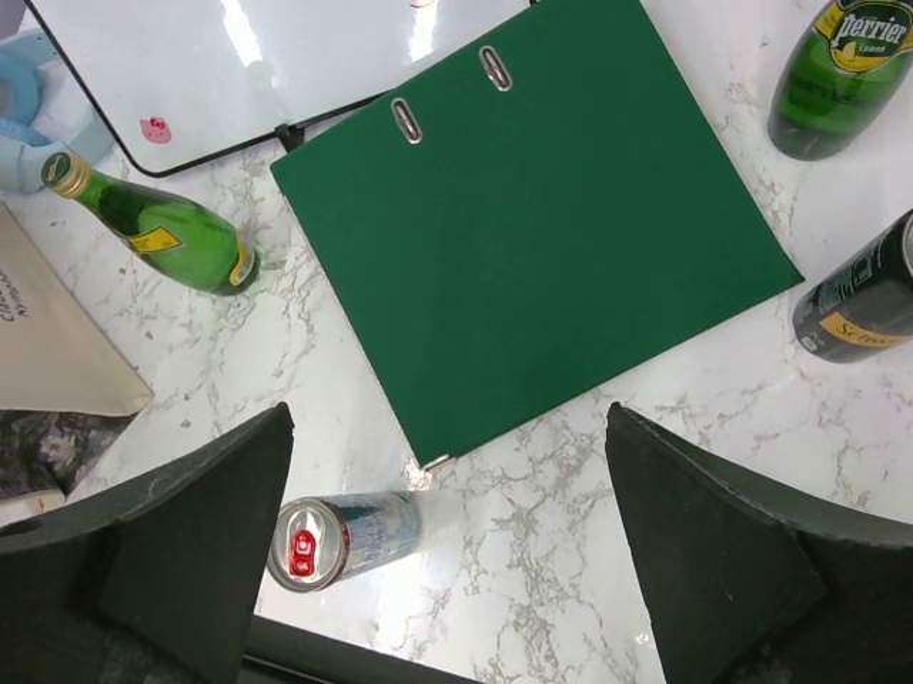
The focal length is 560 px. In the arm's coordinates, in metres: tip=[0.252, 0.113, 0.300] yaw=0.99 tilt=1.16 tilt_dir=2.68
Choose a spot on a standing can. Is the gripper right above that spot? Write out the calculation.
Standing can: pixel (335, 539)
Where the gripper would land: (557, 470)
Error right in the picture ≈ -0.112 m
Error up in the picture ≈ -0.041 m
Picture right, in the arm's axes = (cos(yaw), sin(yaw)) = (cos(0.99), sin(0.99)) = (0.549, 0.836)
Picture up, in the arm's axes = (-sin(yaw), cos(yaw)) = (-0.836, 0.549)
Move = error right × picture right + error up × picture up = -0.112 × (0.549, 0.836) + (-0.041) × (-0.836, 0.549) = (-0.027, -0.116) m
New position = tip + move = (0.252, 0.113) + (-0.027, -0.116) = (0.225, -0.003) m
Distance to move = √((-0.027)² + (-0.116)²) = 0.119 m
Lined up (within 0.02 m)? 0.119 ≥ 0.02, so no
